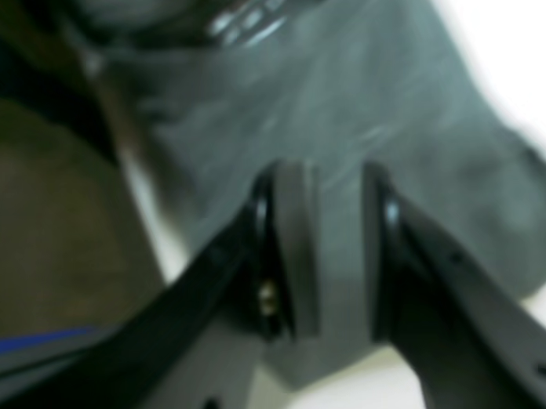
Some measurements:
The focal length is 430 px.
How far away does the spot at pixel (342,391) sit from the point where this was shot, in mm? 195 mm
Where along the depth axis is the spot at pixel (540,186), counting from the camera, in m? 0.182 m
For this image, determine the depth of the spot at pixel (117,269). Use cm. 109.7 cm
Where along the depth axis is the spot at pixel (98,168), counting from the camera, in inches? 45.2 in
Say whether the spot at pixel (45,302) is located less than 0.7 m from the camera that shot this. No
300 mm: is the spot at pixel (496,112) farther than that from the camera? No
